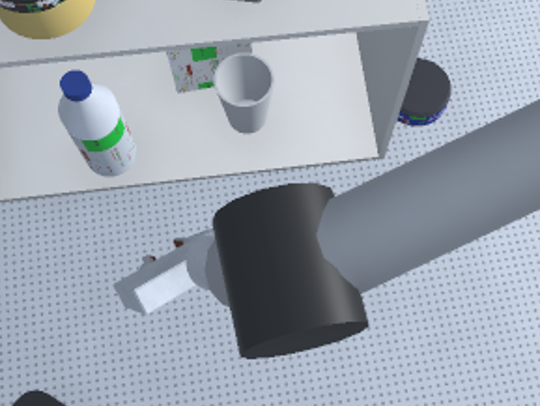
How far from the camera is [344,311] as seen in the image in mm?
489

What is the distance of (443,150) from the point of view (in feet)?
1.683

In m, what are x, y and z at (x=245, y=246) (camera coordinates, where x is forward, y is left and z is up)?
(0.504, 0.016, -0.028)

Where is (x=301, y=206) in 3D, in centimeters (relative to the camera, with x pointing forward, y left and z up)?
(50.7, -2.1, -0.2)

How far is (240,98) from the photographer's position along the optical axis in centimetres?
98.7

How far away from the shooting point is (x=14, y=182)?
0.962m

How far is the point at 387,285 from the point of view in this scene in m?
0.920

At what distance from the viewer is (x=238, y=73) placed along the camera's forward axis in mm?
941

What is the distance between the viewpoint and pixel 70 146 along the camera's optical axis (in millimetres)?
978

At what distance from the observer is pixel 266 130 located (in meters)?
0.983

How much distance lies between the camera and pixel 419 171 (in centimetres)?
50.6

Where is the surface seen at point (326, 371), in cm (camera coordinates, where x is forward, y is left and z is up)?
(88.6, -6.6, -19.6)
